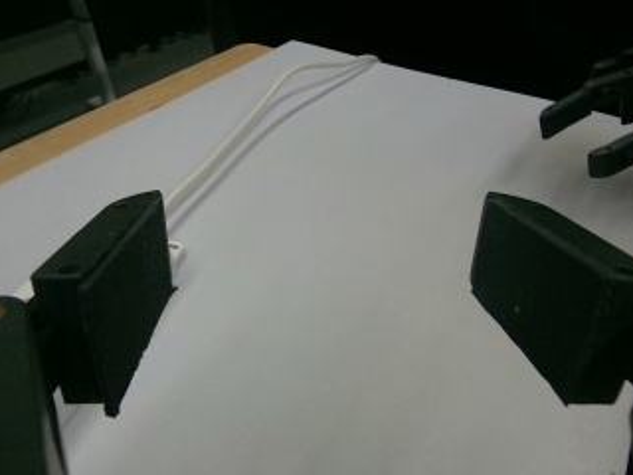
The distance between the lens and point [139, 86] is 203.0 centimeters.
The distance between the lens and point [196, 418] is 23.1 centimeters.
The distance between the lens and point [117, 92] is 199.0 centimeters.
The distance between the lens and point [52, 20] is 157.4 centimeters.
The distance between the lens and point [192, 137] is 45.0 centimeters.
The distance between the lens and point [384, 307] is 29.0 centimeters.
